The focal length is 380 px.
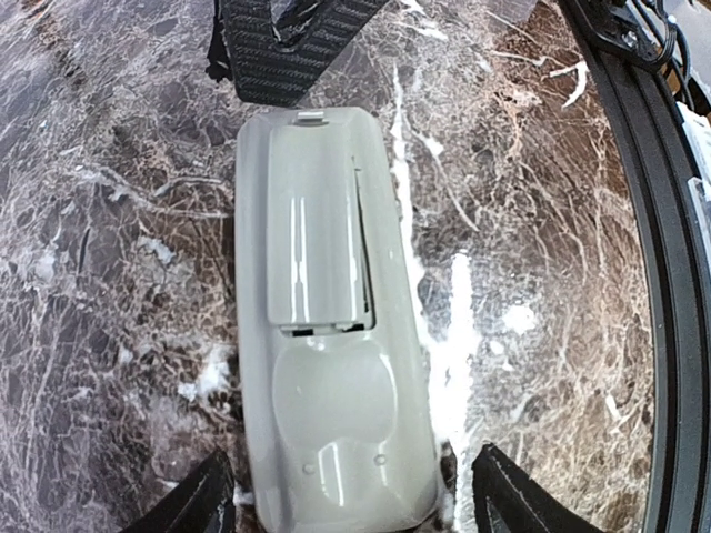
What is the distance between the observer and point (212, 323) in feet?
0.37

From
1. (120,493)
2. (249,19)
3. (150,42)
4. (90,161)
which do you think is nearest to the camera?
(249,19)

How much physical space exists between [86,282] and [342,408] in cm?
9.9

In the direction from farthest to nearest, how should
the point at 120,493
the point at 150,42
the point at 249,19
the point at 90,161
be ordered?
1. the point at 150,42
2. the point at 90,161
3. the point at 120,493
4. the point at 249,19

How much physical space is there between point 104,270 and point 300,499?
0.322 ft

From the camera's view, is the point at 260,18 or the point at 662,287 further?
the point at 662,287

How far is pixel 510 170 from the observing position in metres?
0.14

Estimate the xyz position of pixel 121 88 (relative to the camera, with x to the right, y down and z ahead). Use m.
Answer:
(-0.104, -0.083, 0.142)

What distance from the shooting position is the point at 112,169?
128 millimetres

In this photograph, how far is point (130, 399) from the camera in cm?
10.3

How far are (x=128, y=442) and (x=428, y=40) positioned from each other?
211mm

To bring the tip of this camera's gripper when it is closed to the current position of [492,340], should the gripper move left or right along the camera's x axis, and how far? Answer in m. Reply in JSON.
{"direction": "right", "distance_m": 0.046}

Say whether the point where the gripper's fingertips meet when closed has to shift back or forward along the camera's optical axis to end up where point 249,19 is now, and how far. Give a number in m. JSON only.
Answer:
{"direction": "back", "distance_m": 0.026}

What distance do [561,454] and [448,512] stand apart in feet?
0.15

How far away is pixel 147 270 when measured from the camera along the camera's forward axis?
0.383ft

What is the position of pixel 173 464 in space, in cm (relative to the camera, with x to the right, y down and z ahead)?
(-5.3, 6.0, 9.8)

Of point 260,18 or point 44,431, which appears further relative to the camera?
point 44,431

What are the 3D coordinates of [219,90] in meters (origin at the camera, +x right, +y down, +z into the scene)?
(-0.053, -0.075, 0.143)

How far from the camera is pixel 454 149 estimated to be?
0.464ft

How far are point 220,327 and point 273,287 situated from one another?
1.32 inches

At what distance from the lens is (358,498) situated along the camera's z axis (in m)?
0.08

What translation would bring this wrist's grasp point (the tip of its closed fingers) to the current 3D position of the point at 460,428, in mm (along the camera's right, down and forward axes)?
(33, -4, 16)

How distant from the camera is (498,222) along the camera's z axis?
13.2 cm

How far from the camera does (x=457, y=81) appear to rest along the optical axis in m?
0.15

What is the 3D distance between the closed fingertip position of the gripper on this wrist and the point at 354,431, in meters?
0.02

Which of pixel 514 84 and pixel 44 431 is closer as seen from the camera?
pixel 44 431

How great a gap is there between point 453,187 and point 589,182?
7.0 centimetres
